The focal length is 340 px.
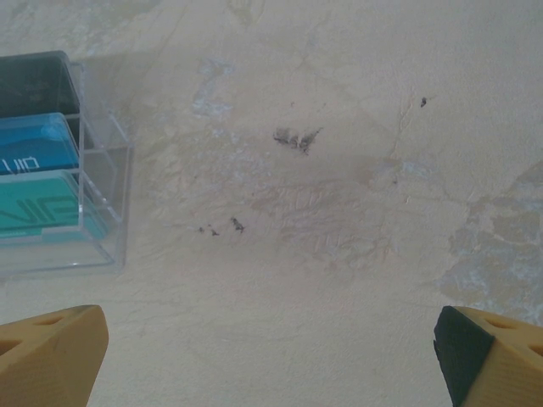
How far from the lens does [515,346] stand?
0.07 m

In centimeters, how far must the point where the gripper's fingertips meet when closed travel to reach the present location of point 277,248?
12.4

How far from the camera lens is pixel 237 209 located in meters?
0.23

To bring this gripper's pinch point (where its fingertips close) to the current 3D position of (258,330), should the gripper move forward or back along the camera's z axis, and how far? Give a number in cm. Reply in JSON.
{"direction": "forward", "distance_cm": 10.8}

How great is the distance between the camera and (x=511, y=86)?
0.24 metres

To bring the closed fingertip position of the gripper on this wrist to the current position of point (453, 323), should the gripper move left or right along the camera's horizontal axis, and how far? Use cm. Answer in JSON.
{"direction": "right", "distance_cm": 4.7}

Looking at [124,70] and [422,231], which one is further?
[124,70]

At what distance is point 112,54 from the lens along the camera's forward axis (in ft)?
0.94

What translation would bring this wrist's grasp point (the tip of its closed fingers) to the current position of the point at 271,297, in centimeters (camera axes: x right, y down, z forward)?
(0.1, 2.6, 11.4)

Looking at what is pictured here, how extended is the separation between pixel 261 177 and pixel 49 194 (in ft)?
0.43

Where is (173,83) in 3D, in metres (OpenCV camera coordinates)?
(-0.078, -0.096, 0.270)

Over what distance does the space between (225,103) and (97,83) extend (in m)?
0.11

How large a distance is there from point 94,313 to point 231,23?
0.887 ft

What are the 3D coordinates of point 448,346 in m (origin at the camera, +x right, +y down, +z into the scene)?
(0.048, 0.039, 0.089)

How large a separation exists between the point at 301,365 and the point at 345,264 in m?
0.07

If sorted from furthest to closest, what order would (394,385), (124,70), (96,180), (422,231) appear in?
(124,70)
(96,180)
(422,231)
(394,385)

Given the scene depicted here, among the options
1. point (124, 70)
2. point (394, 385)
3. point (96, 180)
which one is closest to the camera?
point (394, 385)

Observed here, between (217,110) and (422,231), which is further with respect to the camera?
(217,110)

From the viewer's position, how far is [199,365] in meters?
0.20

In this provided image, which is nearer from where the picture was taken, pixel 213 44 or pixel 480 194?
pixel 480 194

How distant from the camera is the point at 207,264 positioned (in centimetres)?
21.8

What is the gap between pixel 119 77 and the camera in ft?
0.91

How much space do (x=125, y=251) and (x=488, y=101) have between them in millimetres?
279

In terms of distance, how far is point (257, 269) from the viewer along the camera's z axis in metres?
0.21

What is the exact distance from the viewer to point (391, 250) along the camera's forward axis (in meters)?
0.21

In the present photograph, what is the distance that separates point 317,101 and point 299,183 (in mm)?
69

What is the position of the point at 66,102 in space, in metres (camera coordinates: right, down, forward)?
(-0.123, -0.060, 0.200)
